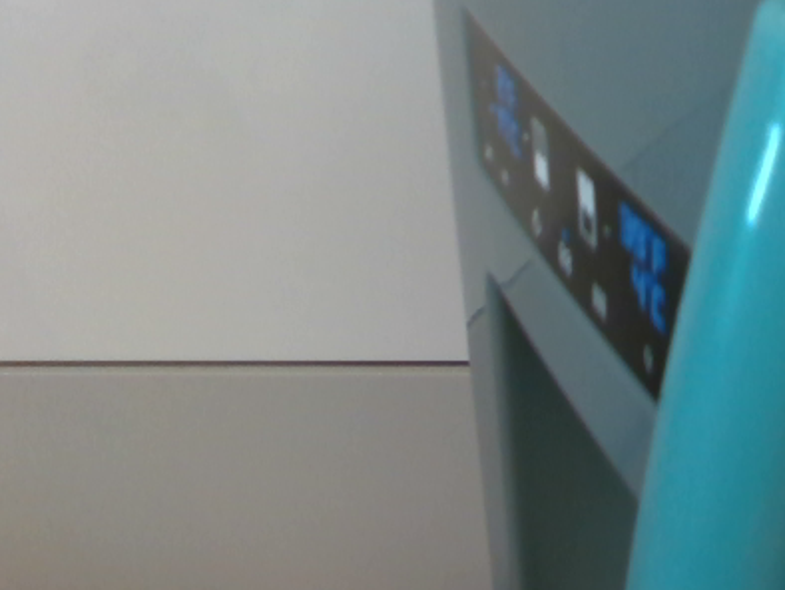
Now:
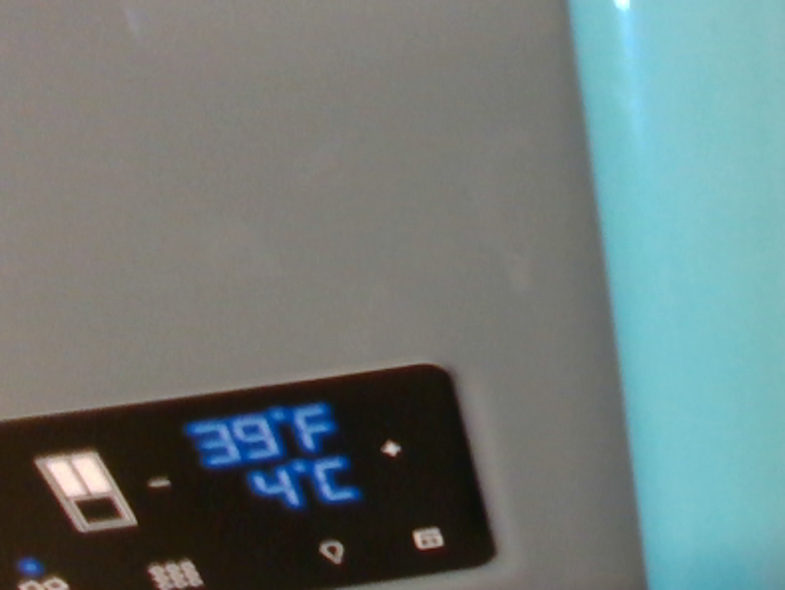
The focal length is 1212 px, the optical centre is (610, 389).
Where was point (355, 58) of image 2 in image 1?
out of view
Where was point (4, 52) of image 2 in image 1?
out of view
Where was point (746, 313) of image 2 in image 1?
out of view
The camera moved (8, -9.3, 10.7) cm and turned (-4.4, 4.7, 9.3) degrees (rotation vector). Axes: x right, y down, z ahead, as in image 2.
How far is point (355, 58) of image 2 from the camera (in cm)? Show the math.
In image 1: out of view, so can't triangulate
Estimated depth ≈ 12.4 cm
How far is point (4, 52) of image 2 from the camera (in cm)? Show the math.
In image 1: out of view, so can't triangulate
Estimated depth ≈ 12.3 cm
